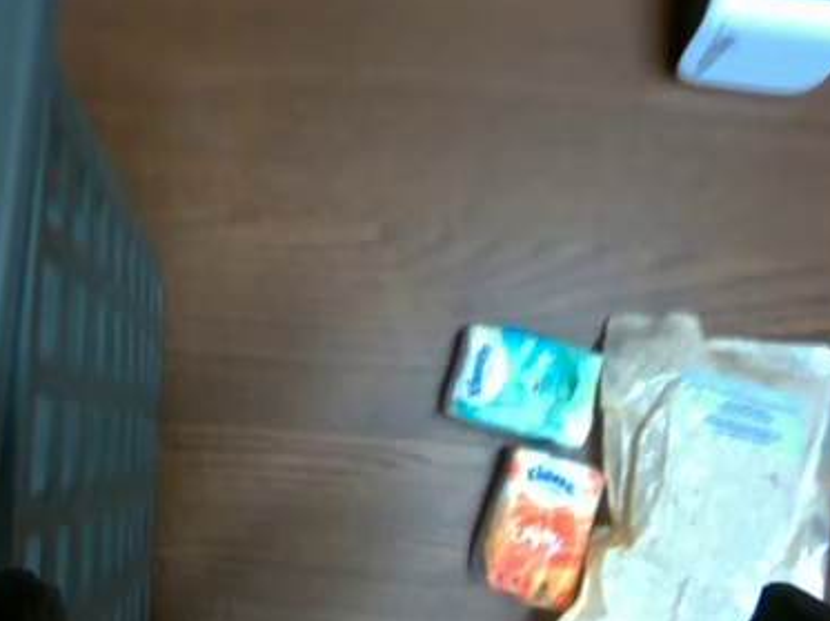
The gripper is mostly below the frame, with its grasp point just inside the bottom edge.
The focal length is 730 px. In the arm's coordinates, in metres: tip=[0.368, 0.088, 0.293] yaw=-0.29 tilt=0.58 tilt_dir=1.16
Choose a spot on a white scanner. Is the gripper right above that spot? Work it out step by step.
White scanner: at (788, 3)
Spot straight below the gripper: (354, 485)
Error right in the picture ≈ 0.225 m
Error up in the picture ≈ 0.256 m
Picture right, in the arm's axes = (cos(yaw), sin(yaw)) = (cos(-0.29), sin(-0.29)) = (0.958, -0.286)
Picture up, in the arm's axes = (-sin(yaw), cos(yaw)) = (0.286, 0.958)
Move = error right × picture right + error up × picture up = 0.225 × (0.958, -0.286) + 0.256 × (0.286, 0.958) = (0.289, 0.181) m
Goal = tip + move = (0.368, 0.088) + (0.289, 0.181) = (0.657, 0.269) m
Length of the move = √(0.289² + 0.181²) = 0.341 m
Lined up (within 0.02 m)? 0.341 ≥ 0.02, so no
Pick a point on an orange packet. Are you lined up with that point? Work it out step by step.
Orange packet: at (552, 486)
Spot straight below the gripper: (354, 485)
Error right in the picture ≈ 0.104 m
Error up in the picture ≈ 0.002 m
Picture right, in the arm's axes = (cos(yaw), sin(yaw)) = (cos(-0.29), sin(-0.29)) = (0.958, -0.286)
Picture up, in the arm's axes = (-sin(yaw), cos(yaw)) = (0.286, 0.958)
Move = error right × picture right + error up × picture up = 0.104 × (0.958, -0.286) + 0.002 × (0.286, 0.958) = (0.100, -0.028) m
Goal = tip + move = (0.368, 0.088) + (0.100, -0.028) = (0.468, 0.060) m
Length of the move = √(0.100² + (-0.028)²) = 0.104 m
Lined up (within 0.02 m)? 0.104 ≥ 0.02, so no
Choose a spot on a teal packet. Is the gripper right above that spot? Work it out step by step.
Teal packet: at (526, 377)
Spot straight below the gripper: (354, 485)
Error right in the picture ≈ 0.090 m
Error up in the picture ≈ 0.059 m
Picture right, in the arm's axes = (cos(yaw), sin(yaw)) = (cos(-0.29), sin(-0.29)) = (0.958, -0.286)
Picture up, in the arm's axes = (-sin(yaw), cos(yaw)) = (0.286, 0.958)
Move = error right × picture right + error up × picture up = 0.090 × (0.958, -0.286) + 0.059 × (0.286, 0.958) = (0.103, 0.031) m
Goal = tip + move = (0.368, 0.088) + (0.103, 0.031) = (0.471, 0.119) m
Length of the move = √(0.103² + 0.031²) = 0.108 m
Lined up (within 0.02 m)? 0.108 ≥ 0.02, so no
